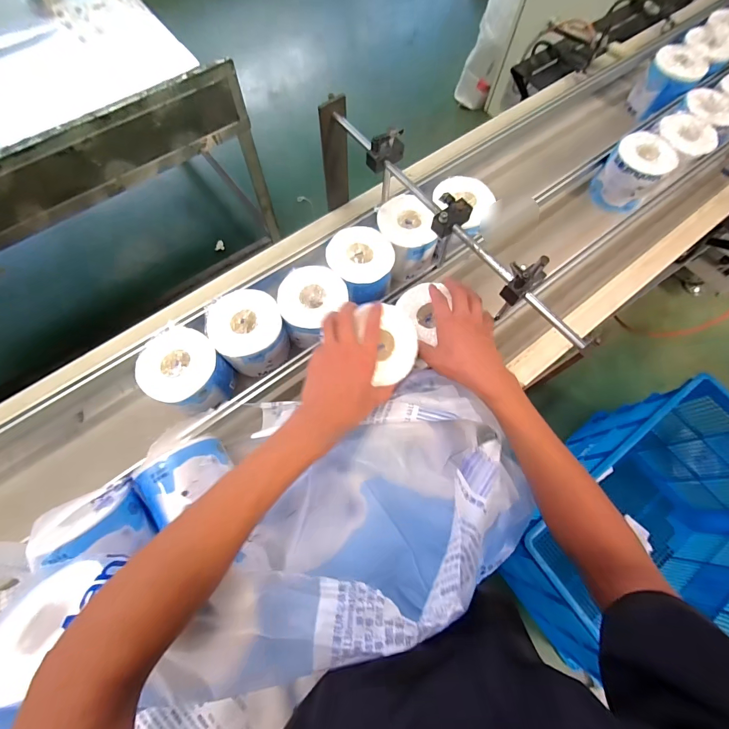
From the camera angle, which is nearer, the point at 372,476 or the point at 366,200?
the point at 372,476

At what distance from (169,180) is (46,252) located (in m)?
0.715

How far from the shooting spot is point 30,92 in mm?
1258

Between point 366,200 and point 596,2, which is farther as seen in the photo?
point 596,2

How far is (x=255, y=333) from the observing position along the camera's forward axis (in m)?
0.563

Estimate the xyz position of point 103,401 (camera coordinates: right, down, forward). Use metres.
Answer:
(-0.453, 0.063, 0.632)

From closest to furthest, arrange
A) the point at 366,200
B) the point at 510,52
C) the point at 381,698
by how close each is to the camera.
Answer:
the point at 381,698 < the point at 366,200 < the point at 510,52

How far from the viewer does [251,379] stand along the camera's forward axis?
640 millimetres

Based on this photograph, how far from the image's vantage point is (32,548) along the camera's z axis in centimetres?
40.9

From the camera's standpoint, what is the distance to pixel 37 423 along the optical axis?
0.582 meters

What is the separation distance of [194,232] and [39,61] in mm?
1039

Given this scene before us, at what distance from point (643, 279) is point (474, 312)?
0.487 meters

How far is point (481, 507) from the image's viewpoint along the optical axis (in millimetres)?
394

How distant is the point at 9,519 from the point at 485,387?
81.7 centimetres

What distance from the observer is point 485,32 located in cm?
204.9

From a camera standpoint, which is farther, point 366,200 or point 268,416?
point 366,200

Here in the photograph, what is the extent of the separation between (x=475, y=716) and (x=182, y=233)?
8.300 ft

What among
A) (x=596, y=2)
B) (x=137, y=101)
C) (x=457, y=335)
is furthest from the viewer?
(x=596, y=2)

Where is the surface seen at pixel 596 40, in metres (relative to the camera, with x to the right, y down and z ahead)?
(0.594, -0.831, 0.933)

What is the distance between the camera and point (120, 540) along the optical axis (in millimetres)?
433

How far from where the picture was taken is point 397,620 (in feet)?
0.974

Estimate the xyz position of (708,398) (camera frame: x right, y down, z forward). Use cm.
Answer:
(117.0, 11.6, 124.0)

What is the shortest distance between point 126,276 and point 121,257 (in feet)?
0.361
